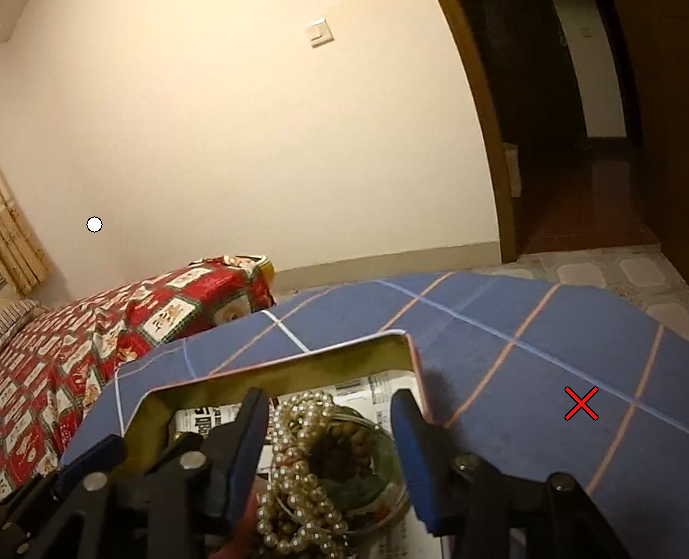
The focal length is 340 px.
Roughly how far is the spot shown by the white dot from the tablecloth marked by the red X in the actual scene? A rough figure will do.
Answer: Best guess: 2413 mm.
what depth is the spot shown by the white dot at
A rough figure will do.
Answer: The depth is 1739 mm.
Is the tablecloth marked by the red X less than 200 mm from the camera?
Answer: yes
